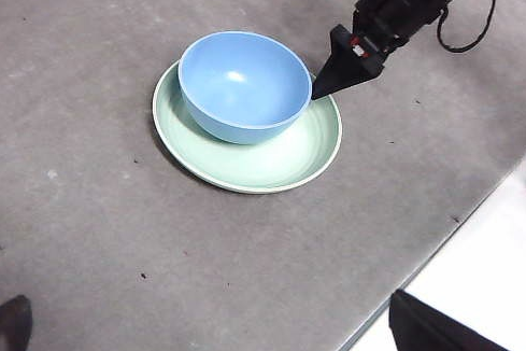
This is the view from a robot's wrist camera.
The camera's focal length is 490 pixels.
[request] how far ahead of the gripper tips is the green plate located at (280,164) along its axis
[reply] 375 mm.
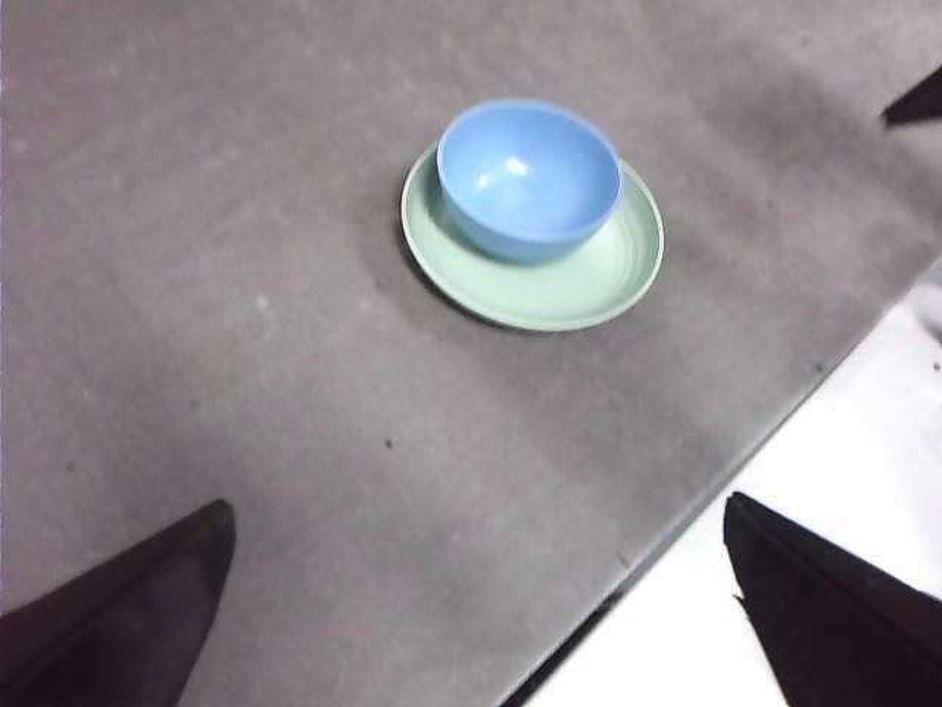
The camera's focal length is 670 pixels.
[request] how far ahead of the gripper tips is the green plate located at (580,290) along its axis
[reply] 379 mm.
